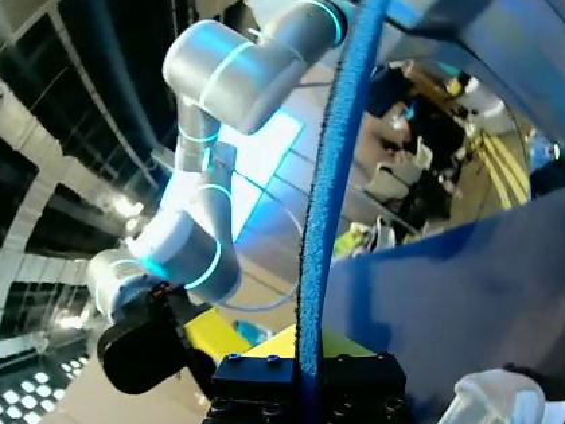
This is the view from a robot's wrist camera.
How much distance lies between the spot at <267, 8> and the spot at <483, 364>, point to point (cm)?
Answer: The distance is about 71.2 cm.
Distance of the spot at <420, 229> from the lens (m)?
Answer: Somewhere near 2.042 m.
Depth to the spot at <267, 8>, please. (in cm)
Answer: The depth is 48.7 cm.
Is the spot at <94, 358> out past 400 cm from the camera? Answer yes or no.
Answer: No
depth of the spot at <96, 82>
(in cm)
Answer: Maybe 346.3 cm.
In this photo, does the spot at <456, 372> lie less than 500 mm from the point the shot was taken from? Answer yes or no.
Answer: Yes
